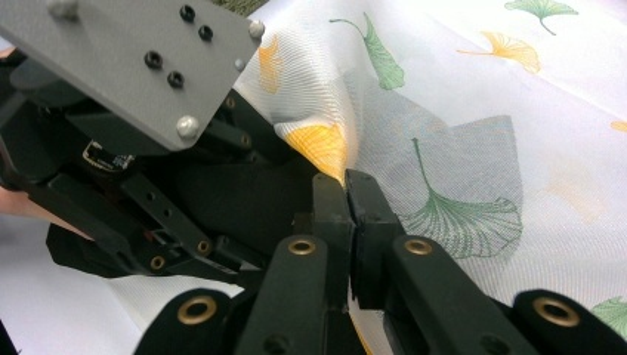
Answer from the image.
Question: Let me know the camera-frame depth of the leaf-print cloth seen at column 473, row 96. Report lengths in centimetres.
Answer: 26.1 centimetres

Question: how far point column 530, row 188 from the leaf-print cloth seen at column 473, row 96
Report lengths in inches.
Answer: 3.4 inches

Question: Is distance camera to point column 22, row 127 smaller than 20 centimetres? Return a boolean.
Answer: true

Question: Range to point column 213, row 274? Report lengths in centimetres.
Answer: 16.6 centimetres

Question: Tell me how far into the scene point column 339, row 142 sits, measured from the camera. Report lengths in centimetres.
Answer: 15.3 centimetres

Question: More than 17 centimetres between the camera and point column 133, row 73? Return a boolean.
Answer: false

